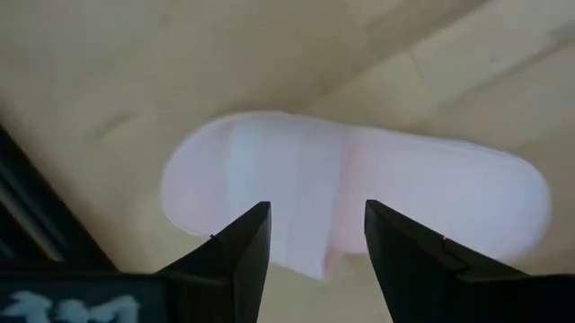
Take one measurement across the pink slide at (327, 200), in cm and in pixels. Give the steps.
Real size ~ 29.2 cm
Edges: (163, 174), (543, 234)
Size in pixels = sqrt((543 - 163)**2 + (234 - 174)**2) = 385 px
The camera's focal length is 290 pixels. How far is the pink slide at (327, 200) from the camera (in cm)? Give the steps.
Depth = focal length * real size / size in pixels = 290 * 29.2 / 385 = 22.0 cm
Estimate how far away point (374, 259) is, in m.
0.095
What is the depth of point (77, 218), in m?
0.254
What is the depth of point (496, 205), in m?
0.206
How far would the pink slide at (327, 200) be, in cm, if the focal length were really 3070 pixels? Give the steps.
Depth = focal length * real size / size in pixels = 3070 * 29.2 / 385 = 232.8 cm
